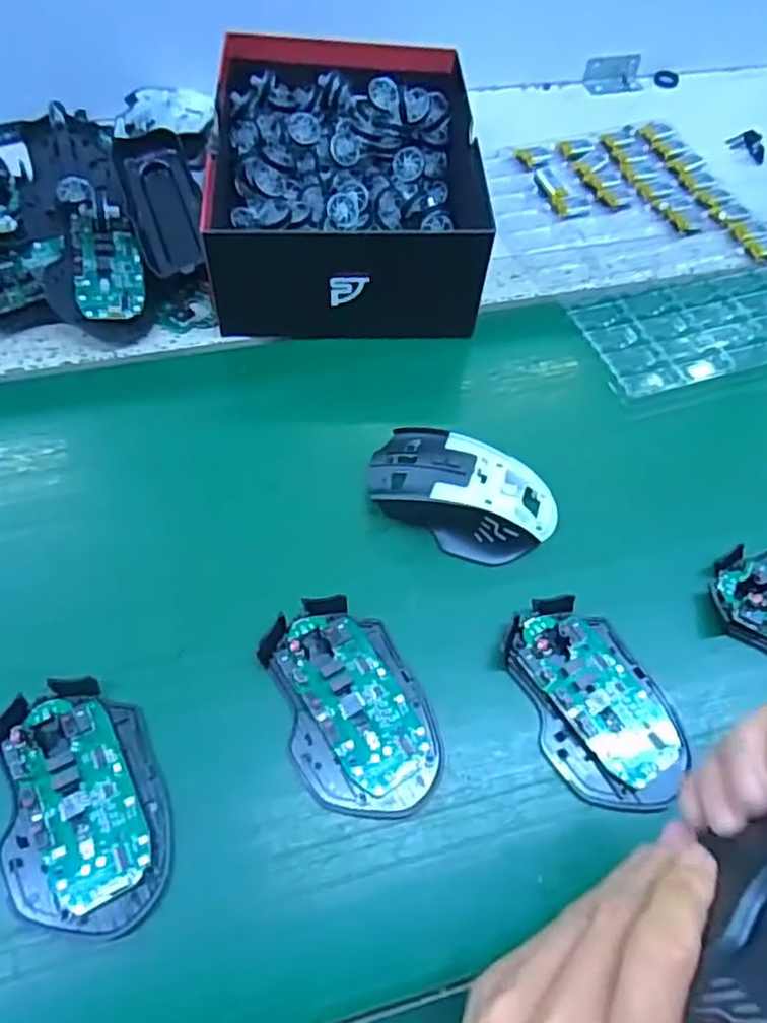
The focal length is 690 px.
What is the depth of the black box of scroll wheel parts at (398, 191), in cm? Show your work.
Edges: (343, 39), (343, 338)
True size ≈ 23.0 cm
Size in pixels = 338 - 39 = 299 px
Distance = focal length * true size / size in pixels = 690 * 23.0 / 299 = 53.1 cm
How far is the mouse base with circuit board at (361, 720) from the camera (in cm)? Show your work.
Edges: (303, 600), (410, 814)
True size ≈ 12.5 cm
Size in pixels = sqrt((410 - 303)^2 + (814 - 600)^2) = 239 px
Distance = focal length * true size / size in pixels = 690 * 12.5 / 239 = 36.1 cm
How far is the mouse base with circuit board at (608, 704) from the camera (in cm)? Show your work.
Edges: (522, 612), (665, 810)
True size ≈ 13.1 cm
Size in pixels = sqrt((665 - 522)^2 + (810 - 612)^2) = 244 px
Distance = focal length * true size / size in pixels = 690 * 13.1 / 244 = 37.0 cm
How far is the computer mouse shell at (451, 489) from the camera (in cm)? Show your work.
Edges: (385, 443), (544, 542)
True size ≈ 11.5 cm
Size in pixels = sqrt((544 - 385)^2 + (542 - 443)^2) = 187 px
Distance = focal length * true size / size in pixels = 690 * 11.5 / 187 = 42.4 cm
